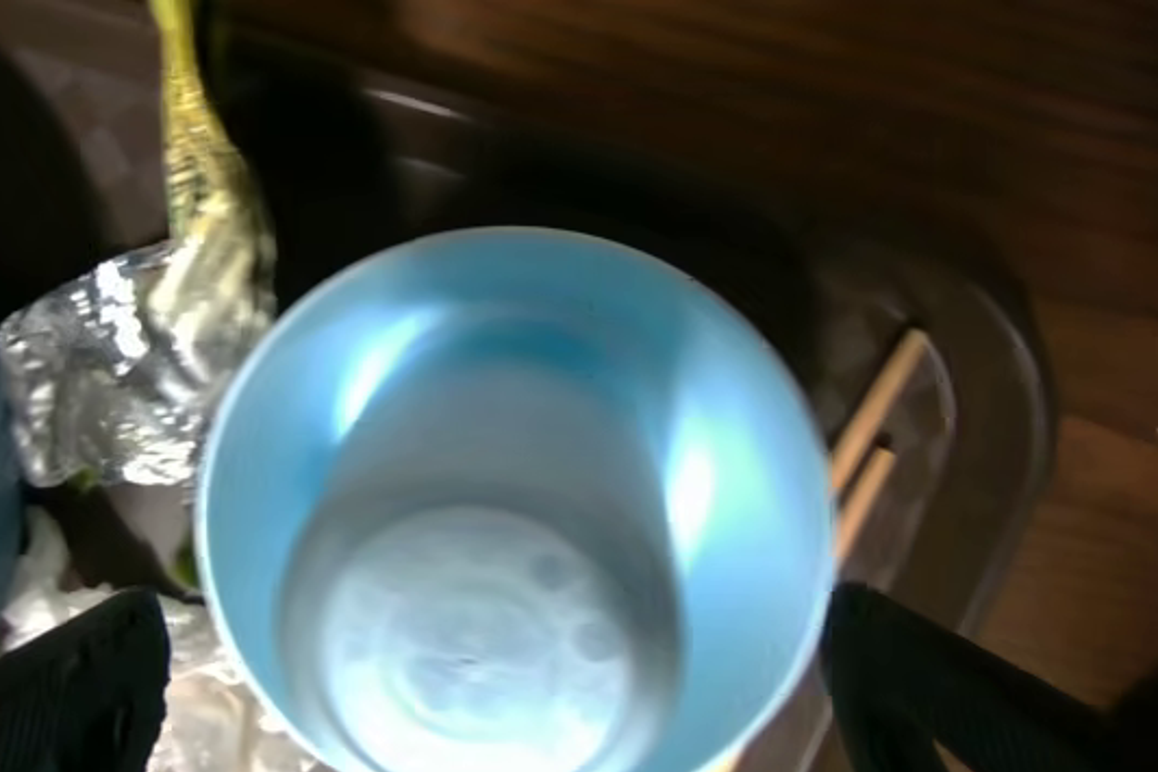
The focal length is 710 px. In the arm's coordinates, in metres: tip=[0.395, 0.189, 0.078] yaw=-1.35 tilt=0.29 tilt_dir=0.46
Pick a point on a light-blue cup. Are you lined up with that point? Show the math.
Light-blue cup: pixel (515, 523)
Spot straight below the gripper: (476, 647)
Error right in the picture: about 0.005 m
Error up in the picture: about 0.018 m
Picture right, in the arm's axes = (cos(yaw), sin(yaw)) = (cos(-1.35), sin(-1.35)) = (0.219, -0.976)
Picture up, in the arm's axes = (-sin(yaw), cos(yaw)) = (0.976, 0.219)
Move = error right * picture right + error up * picture up = 0.005 * (0.219, -0.976) + 0.018 * (0.976, 0.219) = (0.019, -0.001) m
Goal = tip + move = (0.395, 0.189) + (0.019, -0.001) = (0.414, 0.188) m
Distance to move = sqrt(0.019^2 + (-0.001)^2) = 0.019 m
Lined up (within 0.02 m)? 0.019 < 0.02, so yes
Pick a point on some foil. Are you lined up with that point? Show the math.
Foil: pixel (124, 349)
Spot straight below the gripper: (476, 647)
Error right in the picture: about -0.094 m
Error up in the picture: about 0.032 m
Picture right, in the arm's axes = (cos(yaw), sin(yaw)) = (cos(-1.35), sin(-1.35)) = (0.219, -0.976)
Picture up, in the arm's axes = (-sin(yaw), cos(yaw)) = (0.976, 0.219)
Move = error right * picture right + error up * picture up = -0.094 * (0.219, -0.976) + 0.032 * (0.976, 0.219) = (0.011, 0.099) m
Goal = tip + move = (0.395, 0.189) + (0.011, 0.099) = (0.406, 0.288) m
Distance to move = sqrt(0.011^2 + 0.099^2) = 0.100 m
Lined up (within 0.02 m)? 0.100 >= 0.02, so no
